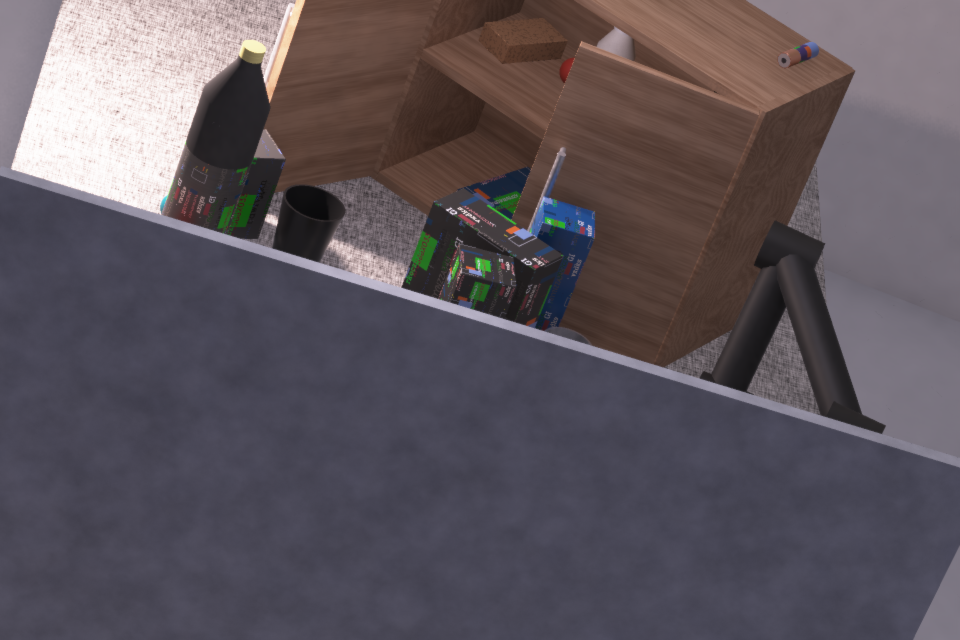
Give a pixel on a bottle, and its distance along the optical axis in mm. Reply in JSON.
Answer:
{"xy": [221, 144], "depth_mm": 4607}

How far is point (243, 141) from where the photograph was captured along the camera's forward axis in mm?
4610

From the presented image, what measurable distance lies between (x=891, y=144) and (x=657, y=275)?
234.4 centimetres

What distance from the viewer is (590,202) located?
4.746m

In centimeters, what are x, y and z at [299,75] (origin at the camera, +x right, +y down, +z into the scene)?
(-23.5, -31.8, 480.4)

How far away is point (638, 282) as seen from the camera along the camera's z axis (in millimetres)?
4791

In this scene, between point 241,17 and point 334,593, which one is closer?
point 334,593

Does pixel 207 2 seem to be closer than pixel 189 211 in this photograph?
No

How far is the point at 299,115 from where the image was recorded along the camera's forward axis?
4855 millimetres

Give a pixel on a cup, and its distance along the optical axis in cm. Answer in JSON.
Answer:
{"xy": [307, 221], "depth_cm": 469.0}

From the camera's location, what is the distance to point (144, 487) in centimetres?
420.3

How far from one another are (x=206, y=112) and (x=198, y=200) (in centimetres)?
12.1

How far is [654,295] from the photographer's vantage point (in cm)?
479.6

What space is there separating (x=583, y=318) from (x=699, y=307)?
15.8 cm

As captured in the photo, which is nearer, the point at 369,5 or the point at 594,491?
the point at 594,491

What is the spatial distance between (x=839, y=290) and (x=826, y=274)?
5.2 centimetres

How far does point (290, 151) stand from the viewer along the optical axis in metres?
4.890

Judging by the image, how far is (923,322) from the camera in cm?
714.9

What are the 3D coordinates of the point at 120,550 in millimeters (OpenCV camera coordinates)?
(-414, 266, 4251)
